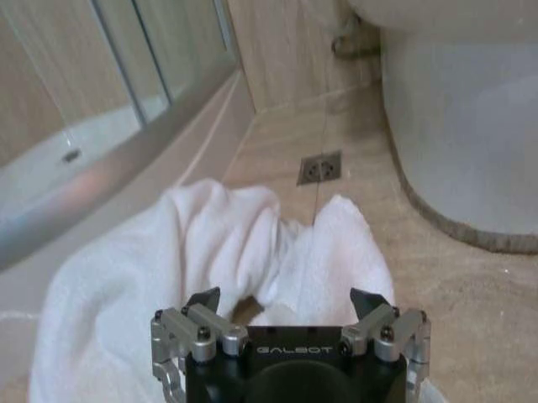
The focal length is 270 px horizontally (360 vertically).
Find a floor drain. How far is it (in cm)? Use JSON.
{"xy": [319, 168], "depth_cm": 65.6}
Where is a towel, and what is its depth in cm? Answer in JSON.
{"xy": [202, 259], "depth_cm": 38.9}
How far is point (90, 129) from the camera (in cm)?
109.6
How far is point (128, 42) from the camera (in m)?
0.568
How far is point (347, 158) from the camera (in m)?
0.648
